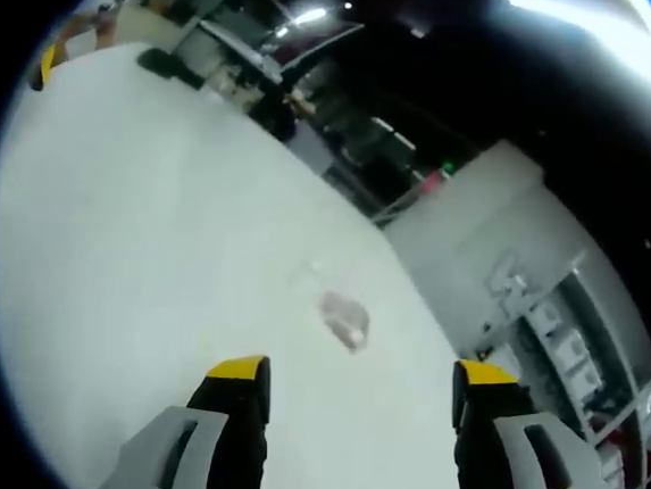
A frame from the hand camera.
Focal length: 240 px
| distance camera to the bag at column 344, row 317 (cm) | 31.2 |
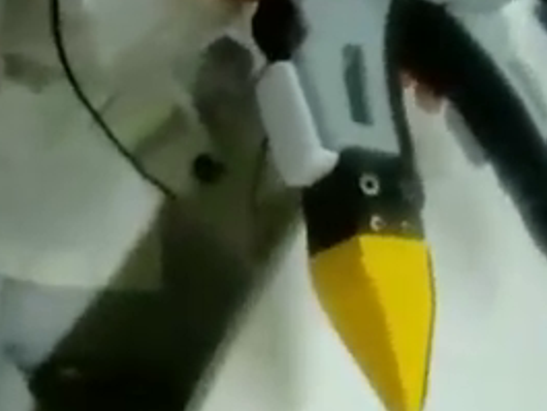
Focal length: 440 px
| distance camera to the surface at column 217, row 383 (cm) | 13.2 |
